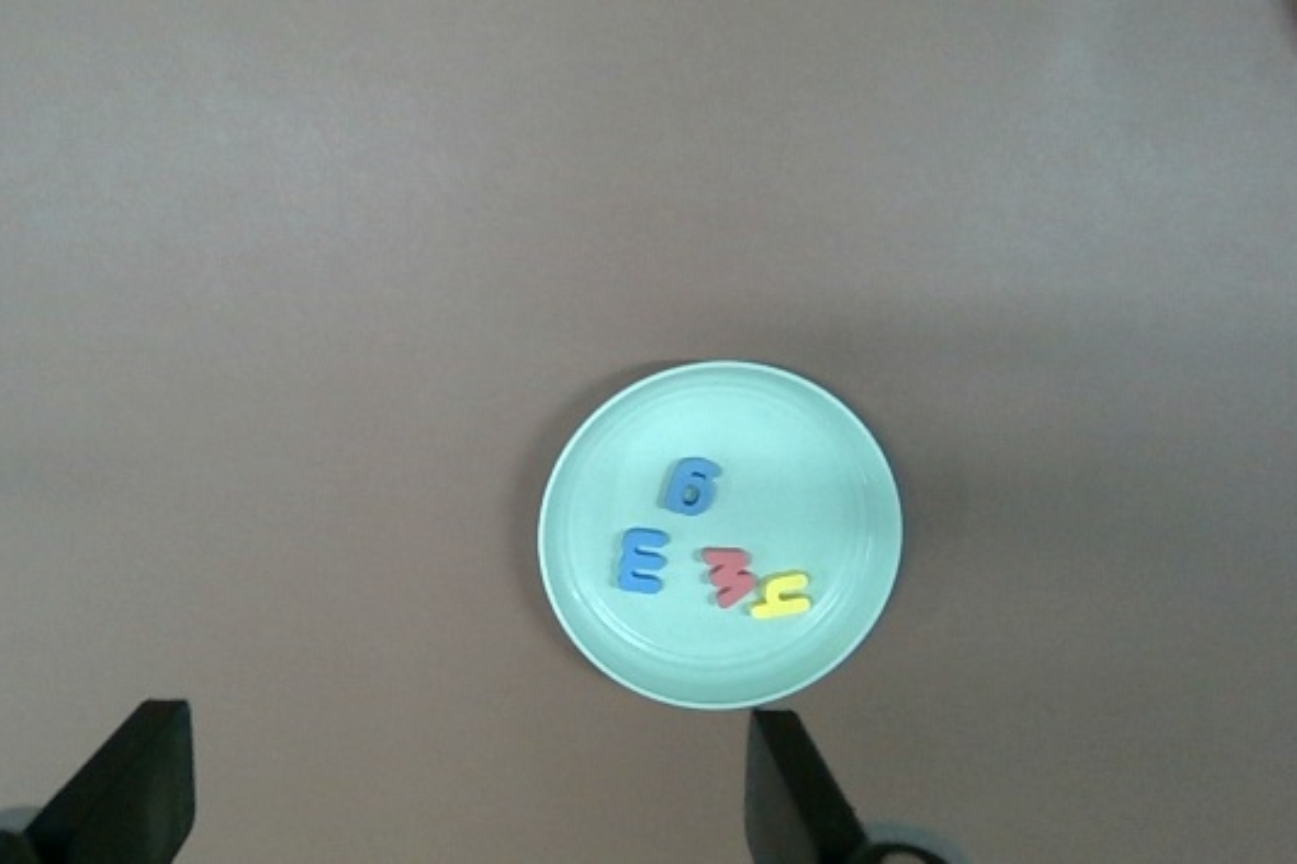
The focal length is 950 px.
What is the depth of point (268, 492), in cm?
54.9
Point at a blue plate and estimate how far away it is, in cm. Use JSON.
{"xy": [721, 517], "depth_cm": 54.1}
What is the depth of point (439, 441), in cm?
54.2
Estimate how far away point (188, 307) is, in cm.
53.3
